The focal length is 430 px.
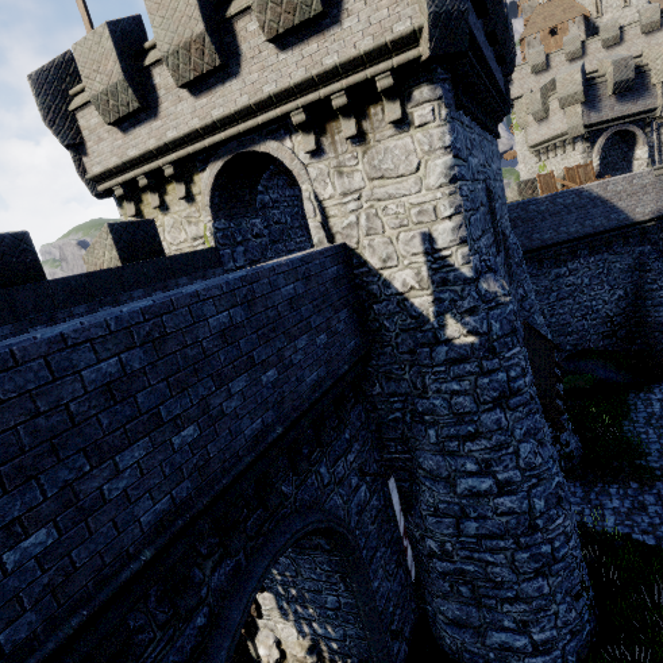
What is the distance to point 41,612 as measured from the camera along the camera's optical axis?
3793 millimetres

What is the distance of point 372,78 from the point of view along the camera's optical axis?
849 cm

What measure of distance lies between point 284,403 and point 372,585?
6023 mm

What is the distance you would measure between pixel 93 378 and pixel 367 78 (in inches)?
294

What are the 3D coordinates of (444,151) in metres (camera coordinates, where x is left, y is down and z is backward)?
(-2.29, -3.62, -8.69)

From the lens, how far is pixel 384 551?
11092 mm

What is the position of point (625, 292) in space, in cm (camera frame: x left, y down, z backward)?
(-1689, -224, -2443)

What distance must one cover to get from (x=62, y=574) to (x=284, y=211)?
15348mm

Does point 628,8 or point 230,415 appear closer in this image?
point 230,415

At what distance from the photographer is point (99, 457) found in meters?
4.40

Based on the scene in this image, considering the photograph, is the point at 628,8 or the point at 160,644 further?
the point at 628,8

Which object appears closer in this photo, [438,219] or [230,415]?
[230,415]

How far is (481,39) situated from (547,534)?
11775mm

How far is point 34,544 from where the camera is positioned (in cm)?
381

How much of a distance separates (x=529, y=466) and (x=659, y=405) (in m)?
14.9

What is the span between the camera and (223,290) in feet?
20.6

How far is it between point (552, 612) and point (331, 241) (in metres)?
10.2

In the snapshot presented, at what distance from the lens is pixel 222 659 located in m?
5.80

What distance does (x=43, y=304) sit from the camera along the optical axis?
25.0ft

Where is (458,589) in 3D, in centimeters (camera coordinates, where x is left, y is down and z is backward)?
(-321, 651, -1078)

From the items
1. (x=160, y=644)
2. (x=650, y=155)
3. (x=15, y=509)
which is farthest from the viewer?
(x=650, y=155)

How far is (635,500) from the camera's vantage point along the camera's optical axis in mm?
14709

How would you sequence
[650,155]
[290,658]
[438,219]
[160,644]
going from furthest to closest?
[650,155] → [290,658] → [438,219] → [160,644]
